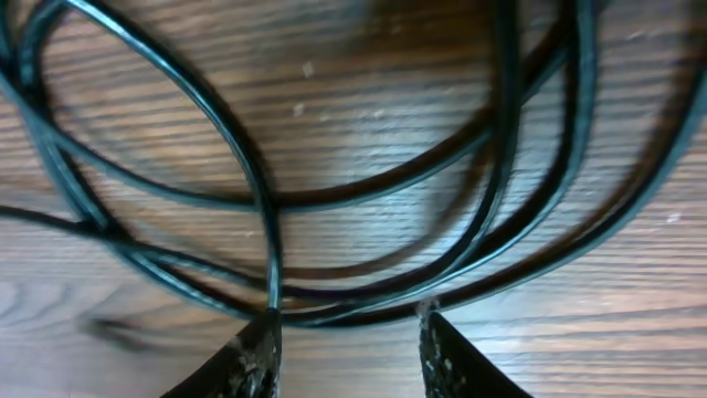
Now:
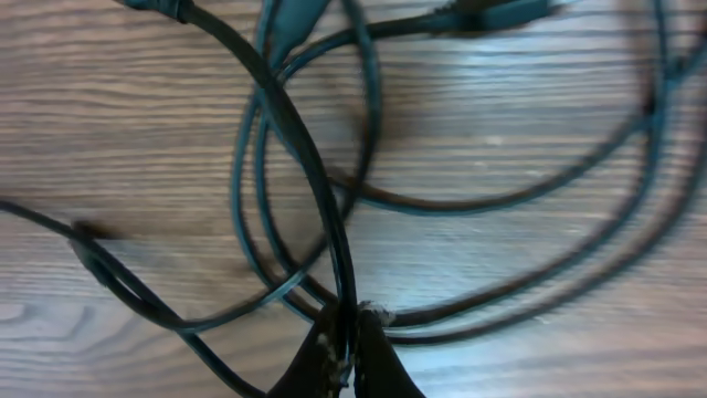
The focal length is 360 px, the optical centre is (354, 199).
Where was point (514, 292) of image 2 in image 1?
[388, 260]
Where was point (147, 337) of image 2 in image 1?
[44, 303]
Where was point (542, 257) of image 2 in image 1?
[415, 221]
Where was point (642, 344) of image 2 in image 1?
[553, 310]
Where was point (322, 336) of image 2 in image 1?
on the gripper
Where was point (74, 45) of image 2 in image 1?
out of view
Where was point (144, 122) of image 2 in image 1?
out of view
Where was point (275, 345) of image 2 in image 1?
[161, 309]
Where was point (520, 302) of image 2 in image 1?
[399, 270]
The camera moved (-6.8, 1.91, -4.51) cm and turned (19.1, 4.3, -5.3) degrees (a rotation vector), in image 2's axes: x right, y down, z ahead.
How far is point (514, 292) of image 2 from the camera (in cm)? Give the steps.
Same point in image 1: (388, 260)
Lens distortion: small
With the camera's turn undone = (388, 260) rotated by (-19.1, -4.3, 5.3) degrees = (351, 398)
Parallax in x = 351 − 514 = -163 px
Pixels from centre = 351 − 354 = -3 px
Depth = (focal length × move right − pixels from centre × move ahead) ÷ parallax = (360 × (-6.8) − (-3) × (-4.51)) ÷ (-163) = (-2448 − 13.53) ÷ (-163) = -2461.53 ÷ (-163) = 15.1 cm
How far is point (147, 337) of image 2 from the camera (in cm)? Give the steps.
Same point in image 1: (44, 303)
Lens distortion: small
With the camera's turn undone = (44, 303) rotated by (-19.1, -4.3, 5.3) degrees = (-83, 428)
Parallax in x = -83 − 147 = -230 px
Pixels from centre = -83 − 354 = -437 px
Depth = (focal length × move right − pixels from centre × move ahead) ÷ parallax = (360 × (-6.8) − (-437) × (-4.51)) ÷ (-230) = (-2448 − 1970.87) ÷ (-230) = -4418.87 ÷ (-230) = 19.2 cm
